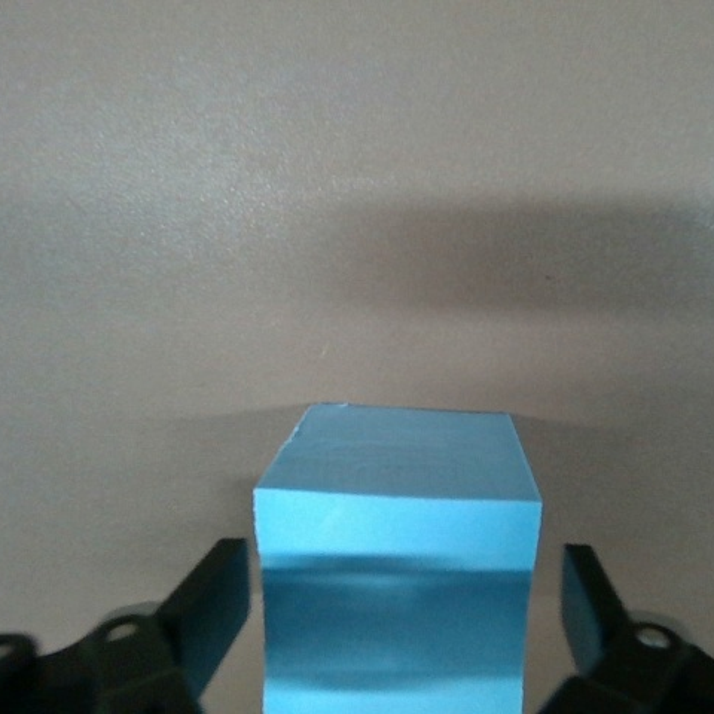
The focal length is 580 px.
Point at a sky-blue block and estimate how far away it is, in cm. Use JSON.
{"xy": [399, 513], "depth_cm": 11.4}
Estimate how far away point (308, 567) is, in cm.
11.6
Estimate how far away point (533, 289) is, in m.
0.163
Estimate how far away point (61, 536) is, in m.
0.176
